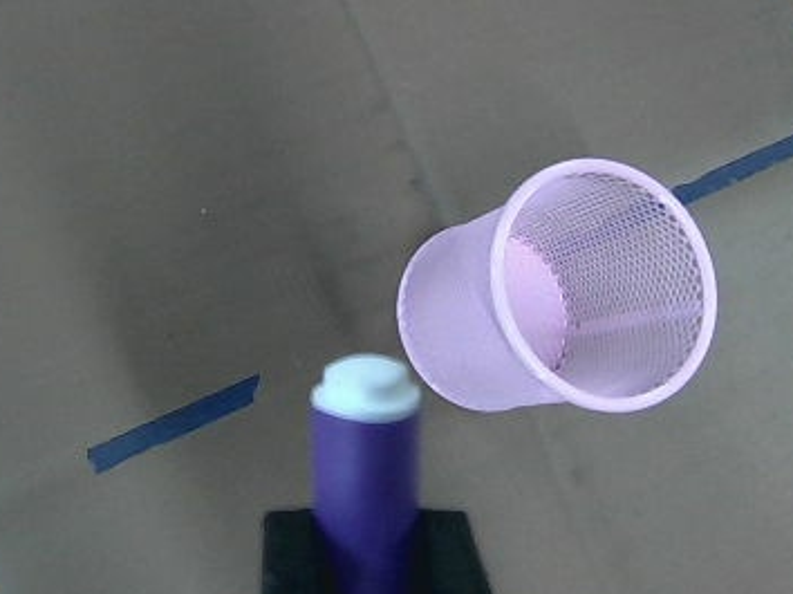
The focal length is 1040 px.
Query: The pink cup width?
Result: Best guess: 84 millimetres.
Query: Next: the pink cup or the purple pen, which is closer to the camera?
Result: It looks like the purple pen is nearer.
Query: How long is the pink cup from one end to the other?
Result: Approximately 125 millimetres.
Query: how far away is the pink cup located at (574,297) from the purple pen located at (366,397)
Result: Just about 337 millimetres.
